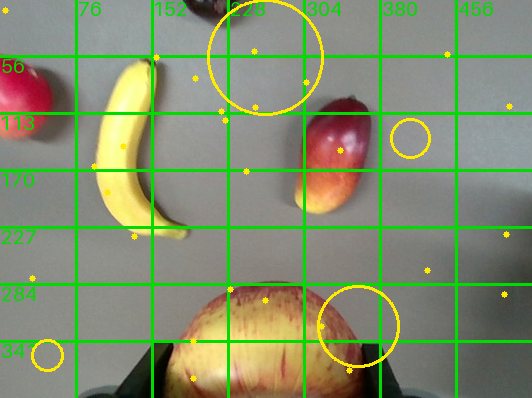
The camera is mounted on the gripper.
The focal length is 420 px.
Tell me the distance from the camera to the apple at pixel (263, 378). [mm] 120 mm.
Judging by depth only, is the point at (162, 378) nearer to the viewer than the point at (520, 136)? Yep.
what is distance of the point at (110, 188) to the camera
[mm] 446 mm.
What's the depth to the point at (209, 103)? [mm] 457 mm.
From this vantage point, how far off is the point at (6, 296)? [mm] 520 mm.
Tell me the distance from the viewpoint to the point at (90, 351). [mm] 523 mm.
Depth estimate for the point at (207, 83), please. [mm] 454 mm.
